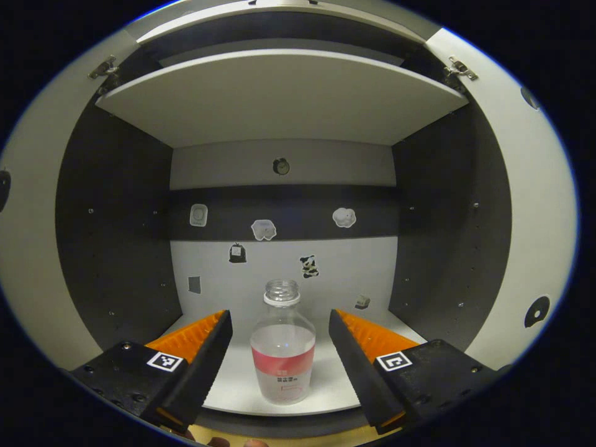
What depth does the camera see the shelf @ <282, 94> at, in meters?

0.203 meters

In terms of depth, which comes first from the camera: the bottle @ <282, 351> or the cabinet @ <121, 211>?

the bottle

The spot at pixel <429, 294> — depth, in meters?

0.265 meters

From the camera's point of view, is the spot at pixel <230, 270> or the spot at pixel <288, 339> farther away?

the spot at pixel <230, 270>

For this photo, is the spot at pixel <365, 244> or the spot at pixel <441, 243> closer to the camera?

the spot at pixel <441, 243>

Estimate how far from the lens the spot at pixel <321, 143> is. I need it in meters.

0.367 meters

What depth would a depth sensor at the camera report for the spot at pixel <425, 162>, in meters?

0.279 meters

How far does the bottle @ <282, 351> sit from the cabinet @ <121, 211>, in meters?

0.289 meters

